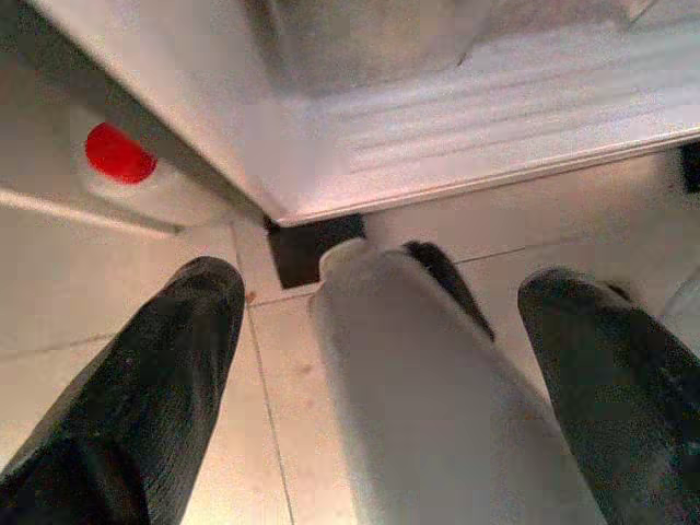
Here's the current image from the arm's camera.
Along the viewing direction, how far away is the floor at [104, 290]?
21.6 inches
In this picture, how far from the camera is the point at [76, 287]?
21.7 inches
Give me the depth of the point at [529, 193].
21.0 inches
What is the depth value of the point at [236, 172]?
8.6 inches
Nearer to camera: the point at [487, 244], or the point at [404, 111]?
the point at [404, 111]
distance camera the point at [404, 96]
17.6 inches
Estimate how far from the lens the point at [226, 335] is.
3.5 inches
